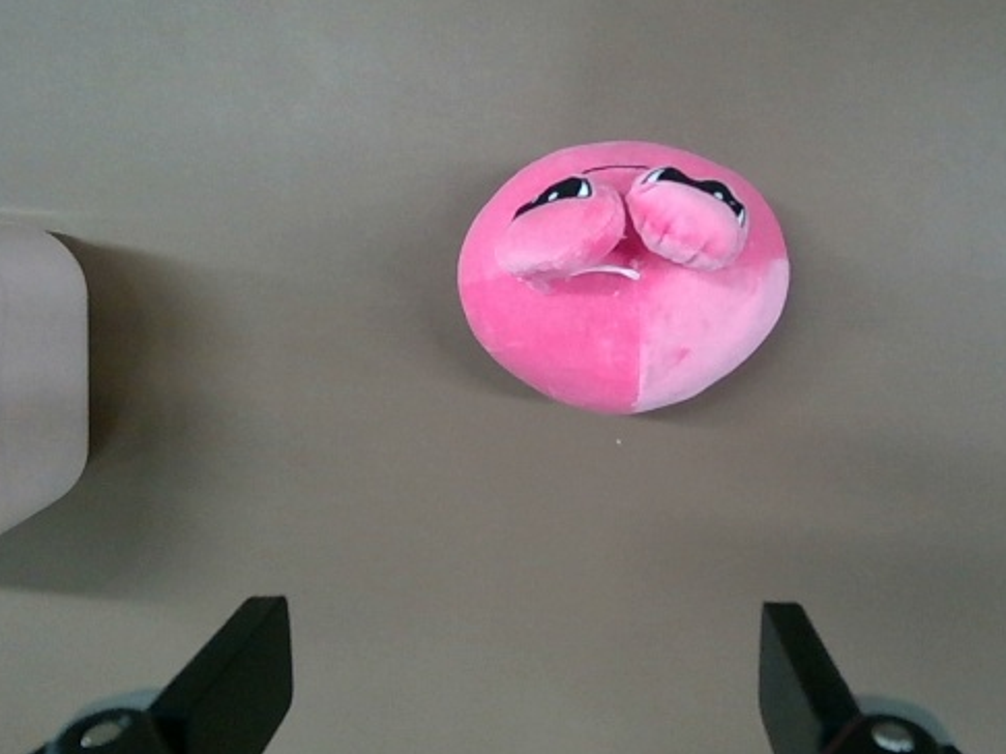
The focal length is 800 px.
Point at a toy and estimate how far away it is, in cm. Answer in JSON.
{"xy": [626, 266], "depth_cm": 39.0}
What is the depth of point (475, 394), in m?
0.55
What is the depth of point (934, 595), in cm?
54.9
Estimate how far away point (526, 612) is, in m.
0.56
